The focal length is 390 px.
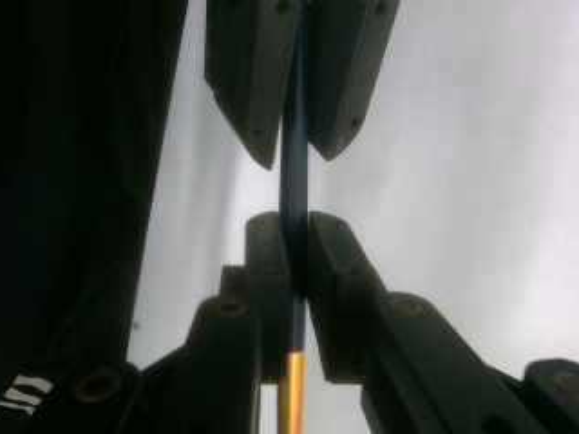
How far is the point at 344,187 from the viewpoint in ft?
0.59

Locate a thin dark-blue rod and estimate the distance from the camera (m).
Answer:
[290, 181], 0.093 m

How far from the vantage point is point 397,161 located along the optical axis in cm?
18.3

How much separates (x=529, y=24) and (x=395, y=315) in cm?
18.4

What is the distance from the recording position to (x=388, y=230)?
0.614 ft

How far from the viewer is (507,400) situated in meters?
0.05

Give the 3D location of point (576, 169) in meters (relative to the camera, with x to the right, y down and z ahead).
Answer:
(0.139, -0.023, 0.203)

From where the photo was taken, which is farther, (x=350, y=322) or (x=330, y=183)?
(x=330, y=183)

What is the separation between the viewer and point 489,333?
0.21 metres

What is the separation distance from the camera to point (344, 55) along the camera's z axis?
0.314ft

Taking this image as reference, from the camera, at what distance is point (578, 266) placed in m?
0.21

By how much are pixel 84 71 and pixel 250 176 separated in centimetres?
8.5

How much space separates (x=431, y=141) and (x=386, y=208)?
0.04 metres

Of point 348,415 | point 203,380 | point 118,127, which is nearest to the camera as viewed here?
point 203,380

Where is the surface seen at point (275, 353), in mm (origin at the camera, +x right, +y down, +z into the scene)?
(-3, 25, 72)

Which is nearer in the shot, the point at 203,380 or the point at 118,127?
the point at 203,380

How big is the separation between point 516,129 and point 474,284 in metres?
0.08

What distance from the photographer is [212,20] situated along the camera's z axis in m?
0.09
